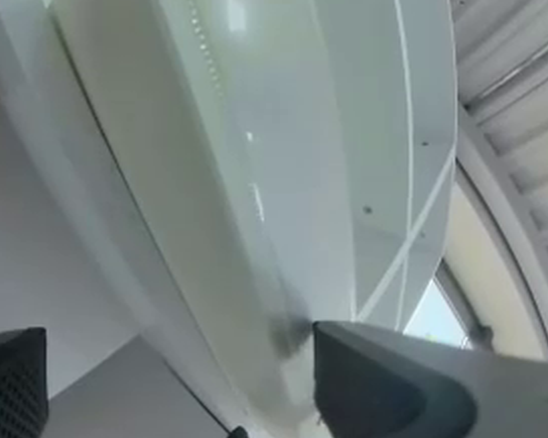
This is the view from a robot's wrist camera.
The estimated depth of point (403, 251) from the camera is 427 millimeters.
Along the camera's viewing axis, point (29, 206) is 521 millimeters out.
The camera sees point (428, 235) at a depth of 747 millimeters.
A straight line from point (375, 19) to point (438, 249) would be 620 millimeters long.
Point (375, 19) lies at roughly 269 millimeters from the camera.
